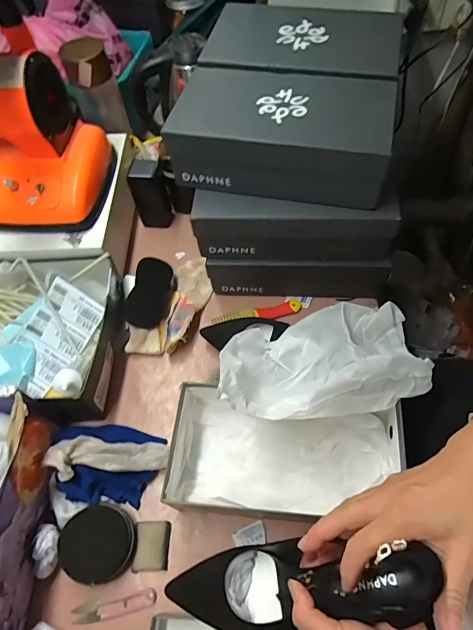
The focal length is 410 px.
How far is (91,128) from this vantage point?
0.732m

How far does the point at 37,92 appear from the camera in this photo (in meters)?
0.616

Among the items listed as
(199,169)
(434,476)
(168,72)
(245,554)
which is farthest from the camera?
(168,72)

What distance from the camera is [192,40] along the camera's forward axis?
0.767 meters

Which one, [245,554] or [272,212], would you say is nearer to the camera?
[245,554]

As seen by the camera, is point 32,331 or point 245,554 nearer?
point 245,554

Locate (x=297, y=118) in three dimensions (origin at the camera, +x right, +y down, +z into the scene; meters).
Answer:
(0.081, -0.258, 0.542)

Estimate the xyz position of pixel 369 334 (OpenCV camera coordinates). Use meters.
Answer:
(0.194, 0.028, 0.591)

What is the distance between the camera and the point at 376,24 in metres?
0.679

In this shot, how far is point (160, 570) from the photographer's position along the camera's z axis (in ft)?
1.733

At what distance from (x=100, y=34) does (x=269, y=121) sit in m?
0.549

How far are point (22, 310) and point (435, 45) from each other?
0.847m

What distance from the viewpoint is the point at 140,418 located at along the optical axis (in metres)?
0.640

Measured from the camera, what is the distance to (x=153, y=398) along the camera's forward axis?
0.651 metres

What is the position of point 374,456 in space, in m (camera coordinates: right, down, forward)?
(0.191, 0.196, 0.556)

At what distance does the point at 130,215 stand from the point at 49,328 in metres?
0.250

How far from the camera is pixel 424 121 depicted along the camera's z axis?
32.72 inches

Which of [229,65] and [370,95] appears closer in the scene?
[370,95]

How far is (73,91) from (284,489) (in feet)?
2.643

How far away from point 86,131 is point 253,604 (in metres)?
0.736

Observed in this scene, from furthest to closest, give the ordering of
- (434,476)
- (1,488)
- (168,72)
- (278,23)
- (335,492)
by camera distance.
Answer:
(168,72), (278,23), (335,492), (1,488), (434,476)

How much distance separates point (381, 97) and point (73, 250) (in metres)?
0.512

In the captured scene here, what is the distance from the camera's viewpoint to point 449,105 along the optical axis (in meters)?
0.793
